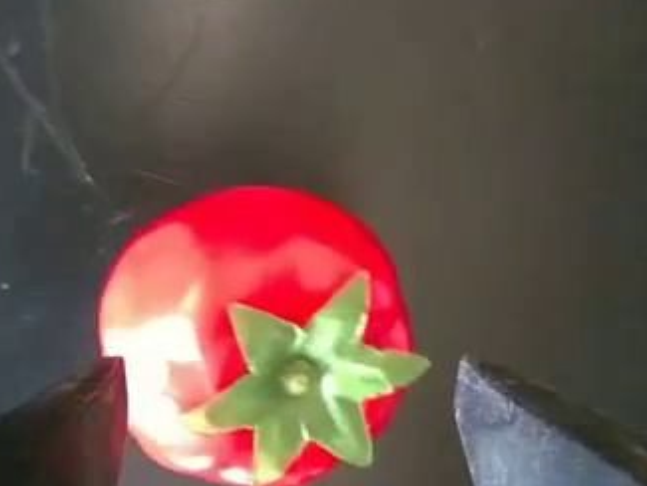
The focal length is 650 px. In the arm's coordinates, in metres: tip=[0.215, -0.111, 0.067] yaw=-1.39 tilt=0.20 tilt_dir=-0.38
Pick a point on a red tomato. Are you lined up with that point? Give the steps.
Red tomato: at (251, 303)
Going straight down, the gripper lands at: (295, 381)
Error right in the picture ~ -0.008 m
Error up in the picture ~ 0.014 m
Picture right, in the arm's axes = (cos(yaw), sin(yaw)) = (cos(-1.39), sin(-1.39)) = (0.180, -0.984)
Picture up, in the arm's axes = (-sin(yaw), cos(yaw)) = (0.984, 0.180)
Move = error right * picture right + error up * picture up = -0.008 * (0.180, -0.984) + 0.014 * (0.984, 0.180) = (0.012, 0.010) m
Target = tip + move = (0.215, -0.111) + (0.012, 0.010) = (0.227, -0.101) m
Length of the move = sqrt(0.012**2 + 0.010**2) = 0.016 m
Lined up (within 0.02 m)? 0.016 < 0.02, so yes
